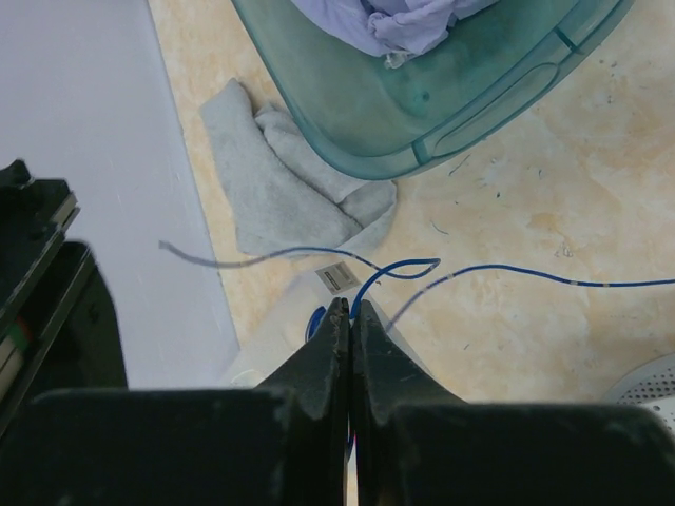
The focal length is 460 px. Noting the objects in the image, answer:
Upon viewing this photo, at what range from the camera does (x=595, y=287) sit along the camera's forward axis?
1.006ft

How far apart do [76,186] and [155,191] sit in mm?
92

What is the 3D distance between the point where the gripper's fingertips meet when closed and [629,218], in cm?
23.1

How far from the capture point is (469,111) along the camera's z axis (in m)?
0.26

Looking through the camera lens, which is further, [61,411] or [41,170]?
[41,170]

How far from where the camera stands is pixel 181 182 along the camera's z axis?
0.62 metres

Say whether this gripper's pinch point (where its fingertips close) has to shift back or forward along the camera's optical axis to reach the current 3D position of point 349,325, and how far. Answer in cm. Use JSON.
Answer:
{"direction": "back", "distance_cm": 2.5}

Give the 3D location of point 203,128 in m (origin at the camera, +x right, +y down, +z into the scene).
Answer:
(-0.166, -0.154, 0.567)

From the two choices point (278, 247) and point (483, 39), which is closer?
point (483, 39)

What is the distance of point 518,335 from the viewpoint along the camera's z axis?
35.2 cm

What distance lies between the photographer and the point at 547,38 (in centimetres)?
22.0

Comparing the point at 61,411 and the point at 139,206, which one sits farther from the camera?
the point at 139,206

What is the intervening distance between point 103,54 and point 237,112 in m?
0.25

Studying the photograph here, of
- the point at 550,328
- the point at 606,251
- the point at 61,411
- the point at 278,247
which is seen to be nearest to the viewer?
the point at 61,411

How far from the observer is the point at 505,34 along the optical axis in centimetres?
30.4

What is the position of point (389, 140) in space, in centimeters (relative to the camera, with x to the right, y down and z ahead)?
(4.0, -8.5, 34.3)

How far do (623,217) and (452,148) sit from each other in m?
0.12

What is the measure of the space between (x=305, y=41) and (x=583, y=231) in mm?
255

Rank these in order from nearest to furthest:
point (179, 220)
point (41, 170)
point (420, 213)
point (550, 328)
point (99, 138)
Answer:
point (550, 328)
point (420, 213)
point (41, 170)
point (99, 138)
point (179, 220)

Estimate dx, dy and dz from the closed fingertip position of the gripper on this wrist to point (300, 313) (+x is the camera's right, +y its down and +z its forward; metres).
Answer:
(-0.047, 0.049, 0.367)

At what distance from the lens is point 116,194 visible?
1.856 ft

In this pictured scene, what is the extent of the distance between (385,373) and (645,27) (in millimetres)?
286

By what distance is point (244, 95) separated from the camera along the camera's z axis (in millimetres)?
471

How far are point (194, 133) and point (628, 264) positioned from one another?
0.50m

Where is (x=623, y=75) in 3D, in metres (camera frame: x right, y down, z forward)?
(0.175, -0.108, 0.270)

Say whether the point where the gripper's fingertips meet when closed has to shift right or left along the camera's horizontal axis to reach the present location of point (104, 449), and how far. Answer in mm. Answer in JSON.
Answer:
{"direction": "left", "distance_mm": 21}

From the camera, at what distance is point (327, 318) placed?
4.96 inches
